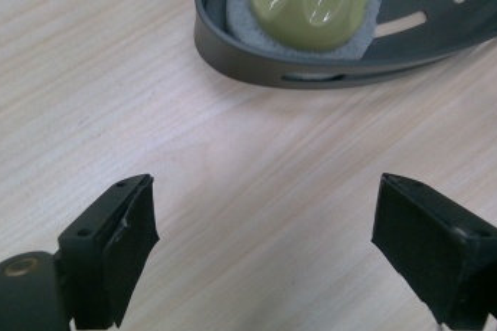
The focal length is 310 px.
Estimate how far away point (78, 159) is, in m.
0.164
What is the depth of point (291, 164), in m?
0.180
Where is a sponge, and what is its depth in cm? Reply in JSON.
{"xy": [245, 29], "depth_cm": 15.3}
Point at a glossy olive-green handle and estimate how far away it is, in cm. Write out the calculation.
Pixel: (310, 25)
Endpoints: (261, 25), (359, 25)
Size in pixels = 359 - 261 = 98 px
Real size ≈ 4.8 cm
Distance from the camera = focal length * real size / size in pixels = 310 * 4.8 / 98 = 15.2 cm
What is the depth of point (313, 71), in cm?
14.8
